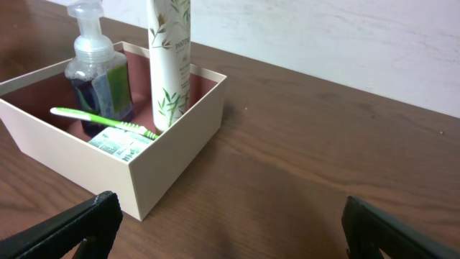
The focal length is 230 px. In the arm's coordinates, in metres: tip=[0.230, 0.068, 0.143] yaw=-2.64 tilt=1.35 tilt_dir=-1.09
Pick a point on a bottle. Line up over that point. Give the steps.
Bottle: at (96, 70)
Going straight down, the gripper lands: below the image
Offset right in the image ≈ -0.155 m
Offset up in the image ≈ 0.208 m
Image right, in the arm's axes = (cos(yaw), sin(yaw)) = (cos(-2.64), sin(-2.64)) = (-0.877, -0.481)
Image up, in the arm's axes = (-sin(yaw), cos(yaw)) = (0.481, -0.877)
Move = offset right × image right + offset up × image up = -0.155 × (-0.877, -0.481) + 0.208 × (0.481, -0.877) = (0.236, -0.108) m
New position = tip + move = (0.230, 0.068) + (0.236, -0.108) = (0.466, -0.040) m
Distance to move = √(0.236² + (-0.108)²) = 0.260 m
Already lined up (within 0.02 m)? 0.260 ≥ 0.02, so no
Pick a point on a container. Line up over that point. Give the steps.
Container: at (50, 137)
Going straight down, the gripper lands: below the image
Offset right in the image ≈ -0.167 m
Offset up in the image ≈ 0.118 m
Image right, in the arm's axes = (cos(yaw), sin(yaw)) = (cos(-2.64), sin(-2.64)) = (-0.877, -0.481)
Image up, in the arm's axes = (-sin(yaw), cos(yaw)) = (0.481, -0.877)
Move = offset right × image right + offset up × image up = -0.167 × (-0.877, -0.481) + 0.118 × (0.481, -0.877) = (0.203, -0.023) m
New position = tip + move = (0.230, 0.068) + (0.203, -0.023) = (0.433, 0.045) m
Distance to move = √(0.203² + (-0.023)²) = 0.204 m
Already lined up (within 0.02 m)? 0.204 ≥ 0.02, so no
